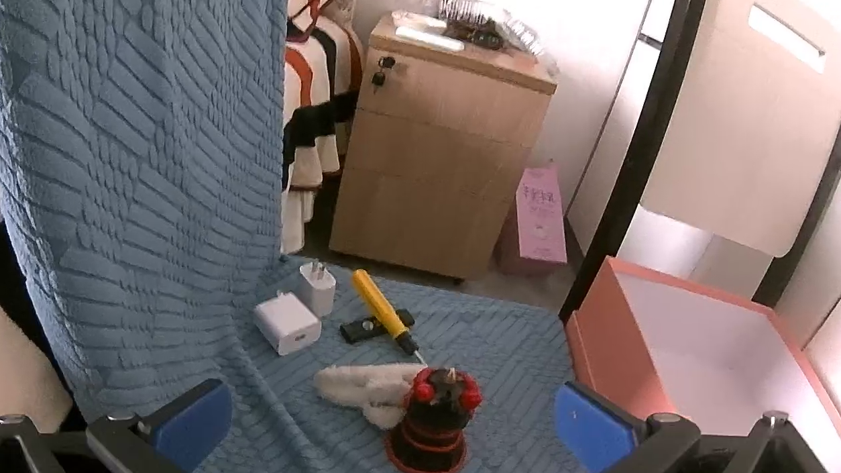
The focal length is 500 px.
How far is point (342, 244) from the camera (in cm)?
125.3
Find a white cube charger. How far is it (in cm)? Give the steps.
Pixel: (286, 321)
Edges: (271, 299), (305, 346)
Size in the image = √((305 − 271)² + (346 − 299)²) = 58 px
Physical size ≈ 6.0 cm
Distance from the camera = focal length × physical size ÷ size in the image = 500 × 6.0 ÷ 58 = 51.7 cm
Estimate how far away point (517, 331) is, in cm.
58.0
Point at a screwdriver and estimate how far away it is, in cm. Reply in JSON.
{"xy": [379, 305], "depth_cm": 53.3}
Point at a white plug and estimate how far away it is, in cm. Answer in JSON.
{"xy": [315, 287], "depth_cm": 51.8}
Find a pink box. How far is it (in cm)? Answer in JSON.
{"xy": [531, 245], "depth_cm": 135.4}
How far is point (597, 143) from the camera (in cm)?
147.5
